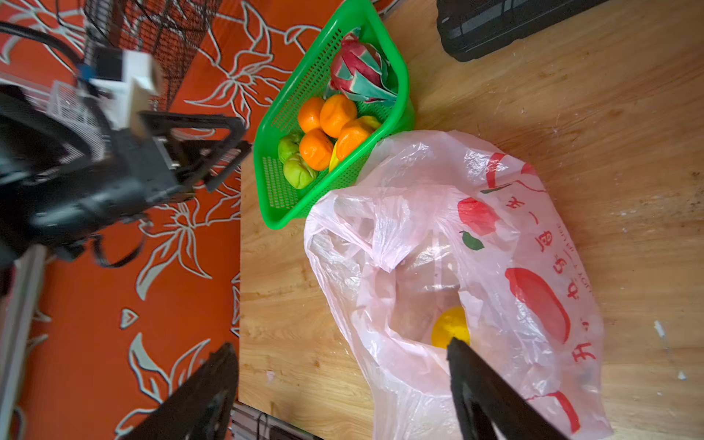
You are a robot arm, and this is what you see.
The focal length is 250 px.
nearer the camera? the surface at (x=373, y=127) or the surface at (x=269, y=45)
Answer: surface at (x=373, y=127)
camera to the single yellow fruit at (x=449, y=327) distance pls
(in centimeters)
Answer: 26.6
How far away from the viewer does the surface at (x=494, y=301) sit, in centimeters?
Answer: 20.9
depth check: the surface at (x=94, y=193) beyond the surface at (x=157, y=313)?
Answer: No.
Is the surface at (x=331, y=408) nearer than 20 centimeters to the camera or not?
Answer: No.
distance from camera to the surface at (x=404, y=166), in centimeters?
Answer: 31.0
